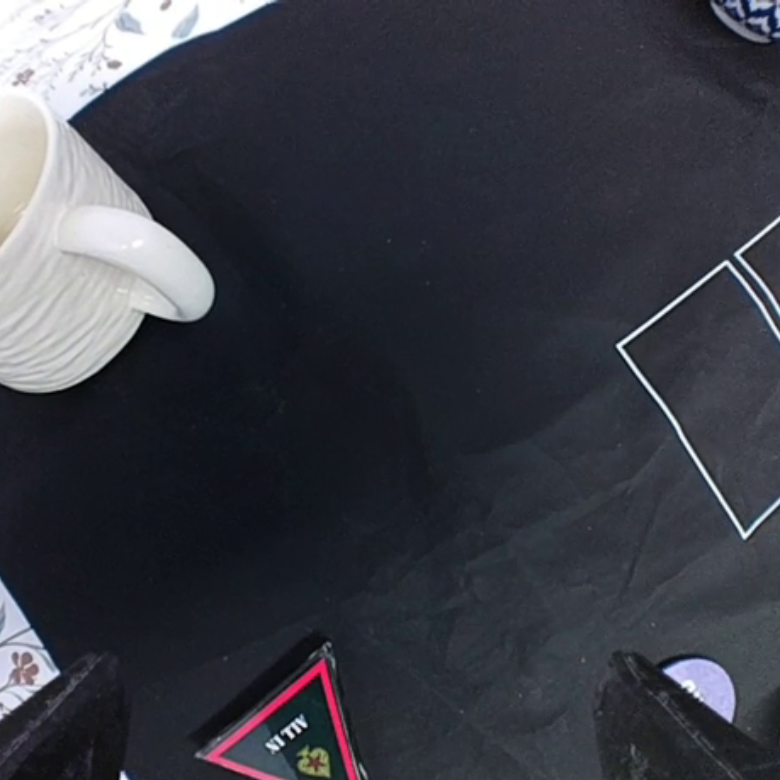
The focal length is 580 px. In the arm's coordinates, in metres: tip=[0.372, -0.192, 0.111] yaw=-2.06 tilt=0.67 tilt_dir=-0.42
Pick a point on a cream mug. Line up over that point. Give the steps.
Cream mug: at (12, 250)
Where the gripper would land: (378, 614)
Offset right in the image ≈ -0.104 m
Offset up in the image ≈ 0.106 m
Image right, in the arm's axes = (cos(yaw), sin(yaw)) = (cos(-2.06), sin(-2.06)) = (-0.470, -0.883)
Image up, in the arm's axes = (-sin(yaw), cos(yaw)) = (0.883, -0.470)
Move = offset right * image right + offset up * image up = -0.104 * (-0.470, -0.883) + 0.106 * (0.883, -0.470) = (0.142, 0.042) m
Goal = tip + move = (0.372, -0.192) + (0.142, 0.042) = (0.514, -0.150) m
Distance to move = sqrt(0.142^2 + 0.042^2) = 0.148 m
Lined up already (within 0.02 m)? 0.148 >= 0.02, so no
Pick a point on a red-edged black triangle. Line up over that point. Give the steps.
Red-edged black triangle: at (291, 743)
Where the gripper would land: (378, 614)
Offset right in the image ≈ -0.031 m
Offset up in the image ≈ -0.048 m
Image right, in the arm's axes = (cos(yaw), sin(yaw)) = (cos(-2.06), sin(-2.06)) = (-0.470, -0.883)
Image up, in the arm's axes = (-sin(yaw), cos(yaw)) = (0.883, -0.470)
Move = offset right * image right + offset up * image up = -0.031 * (-0.470, -0.883) + (-0.048) * (0.883, -0.470) = (-0.028, 0.050) m
Goal = tip + move = (0.372, -0.192) + (-0.028, 0.050) = (0.344, -0.142) m
Distance to move = sqrt((-0.028)^2 + 0.050^2) = 0.057 m
Lined up already (within 0.02 m)? 0.057 >= 0.02, so no
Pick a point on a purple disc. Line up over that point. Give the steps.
Purple disc: at (702, 678)
Where the gripper would land: (378, 614)
Offset right in the image ≈ 0.126 m
Offset up in the image ≈ -0.036 m
Image right, in the arm's axes = (cos(yaw), sin(yaw)) = (cos(-2.06), sin(-2.06)) = (-0.470, -0.883)
Image up, in the arm's axes = (-sin(yaw), cos(yaw)) = (0.883, -0.470)
Move = offset right * image right + offset up * image up = 0.126 * (-0.470, -0.883) + (-0.036) * (0.883, -0.470) = (-0.091, -0.094) m
Goal = tip + move = (0.372, -0.192) + (-0.091, -0.094) = (0.281, -0.286) m
Distance to move = sqrt((-0.091)^2 + (-0.094)^2) = 0.131 m
Lined up already (within 0.02 m)? 0.131 >= 0.02, so no
